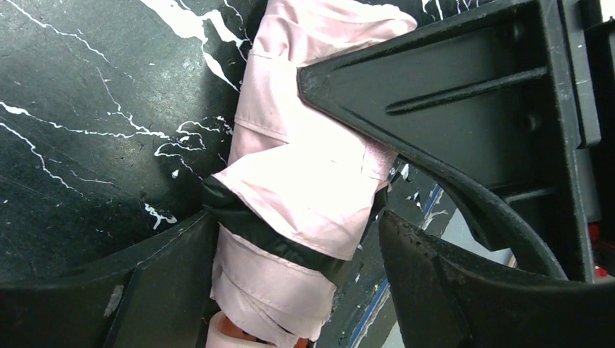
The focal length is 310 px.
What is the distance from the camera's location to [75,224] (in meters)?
0.115

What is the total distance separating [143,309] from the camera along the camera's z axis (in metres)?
0.079

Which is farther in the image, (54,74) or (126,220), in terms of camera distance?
(126,220)

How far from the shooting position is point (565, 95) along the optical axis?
0.306 ft

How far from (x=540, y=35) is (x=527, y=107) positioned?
0.074 ft

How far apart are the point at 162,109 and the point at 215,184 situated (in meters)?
0.042

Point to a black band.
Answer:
(269, 235)

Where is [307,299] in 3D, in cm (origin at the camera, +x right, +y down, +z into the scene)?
(0.2, 4.9, 12.5)

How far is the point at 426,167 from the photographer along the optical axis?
0.382ft

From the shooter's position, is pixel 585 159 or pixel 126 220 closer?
pixel 585 159

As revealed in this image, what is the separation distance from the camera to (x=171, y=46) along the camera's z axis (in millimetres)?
121

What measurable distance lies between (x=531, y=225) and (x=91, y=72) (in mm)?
164

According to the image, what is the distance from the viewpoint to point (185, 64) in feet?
0.415

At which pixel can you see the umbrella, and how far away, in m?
(290, 167), 0.112 m

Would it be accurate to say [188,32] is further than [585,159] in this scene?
Yes

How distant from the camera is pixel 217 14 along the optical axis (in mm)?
130

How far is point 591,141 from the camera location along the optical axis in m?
0.094

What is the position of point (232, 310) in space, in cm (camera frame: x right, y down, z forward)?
(-2.7, 5.3, 12.3)
